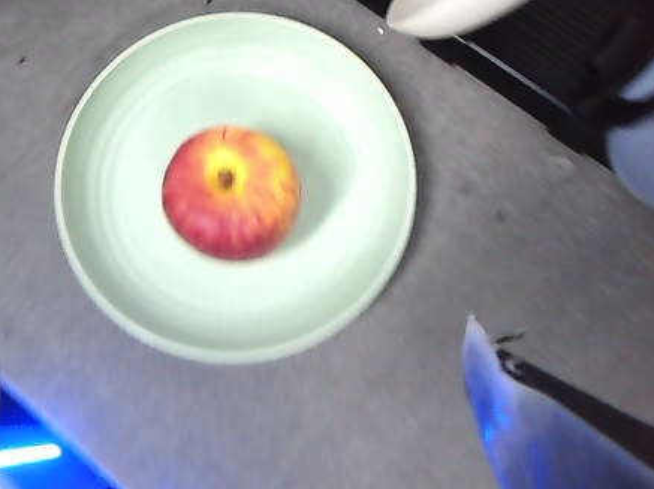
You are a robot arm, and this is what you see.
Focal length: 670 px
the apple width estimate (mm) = 67
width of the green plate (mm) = 198
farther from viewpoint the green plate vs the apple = green plate
